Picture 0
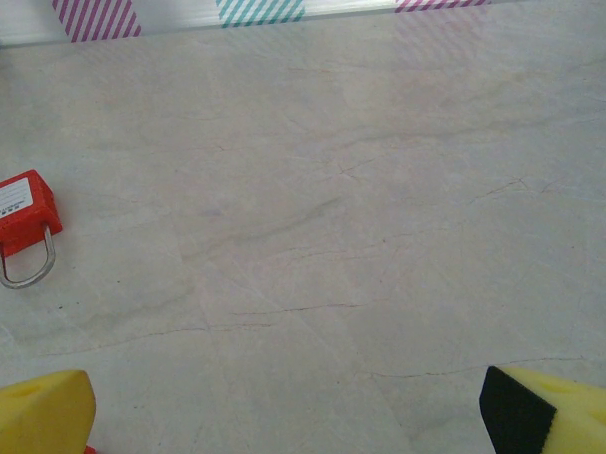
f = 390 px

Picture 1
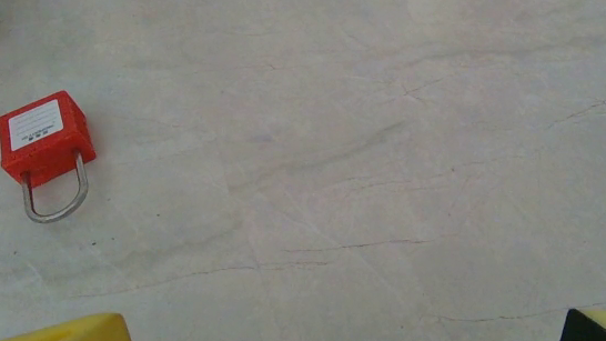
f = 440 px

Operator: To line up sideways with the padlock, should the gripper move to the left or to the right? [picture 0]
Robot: Left
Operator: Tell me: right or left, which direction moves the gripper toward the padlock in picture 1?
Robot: Left
